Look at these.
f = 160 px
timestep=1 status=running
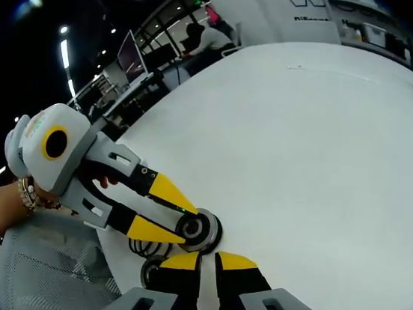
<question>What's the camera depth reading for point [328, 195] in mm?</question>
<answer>Around 108 mm.</answer>
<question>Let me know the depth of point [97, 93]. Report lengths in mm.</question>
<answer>Around 2716 mm.</answer>
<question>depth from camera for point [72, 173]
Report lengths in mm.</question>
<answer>Around 111 mm.</answer>
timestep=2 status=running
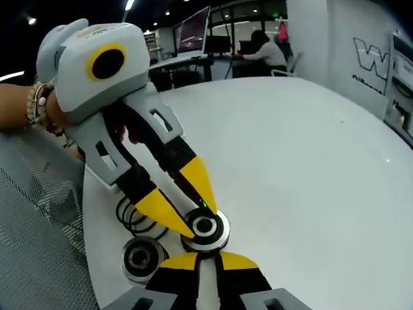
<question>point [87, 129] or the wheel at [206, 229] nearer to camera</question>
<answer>Point [87, 129].</answer>
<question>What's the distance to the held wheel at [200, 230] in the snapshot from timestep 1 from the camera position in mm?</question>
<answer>Around 121 mm.</answer>
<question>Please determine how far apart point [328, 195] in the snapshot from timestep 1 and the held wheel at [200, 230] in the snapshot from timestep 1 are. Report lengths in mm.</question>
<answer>Around 120 mm.</answer>
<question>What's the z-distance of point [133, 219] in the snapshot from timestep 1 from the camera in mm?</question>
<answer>Around 111 mm.</answer>
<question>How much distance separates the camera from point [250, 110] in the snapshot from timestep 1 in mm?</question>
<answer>Around 256 mm.</answer>
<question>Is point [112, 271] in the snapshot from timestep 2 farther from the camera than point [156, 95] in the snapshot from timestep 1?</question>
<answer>No.</answer>
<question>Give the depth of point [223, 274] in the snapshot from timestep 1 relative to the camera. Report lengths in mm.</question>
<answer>Around 67 mm.</answer>
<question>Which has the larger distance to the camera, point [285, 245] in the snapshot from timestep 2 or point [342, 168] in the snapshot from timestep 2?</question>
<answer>Point [342, 168] in the snapshot from timestep 2.</answer>
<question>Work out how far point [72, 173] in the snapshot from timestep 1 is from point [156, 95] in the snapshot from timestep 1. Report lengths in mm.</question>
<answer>Around 2602 mm.</answer>
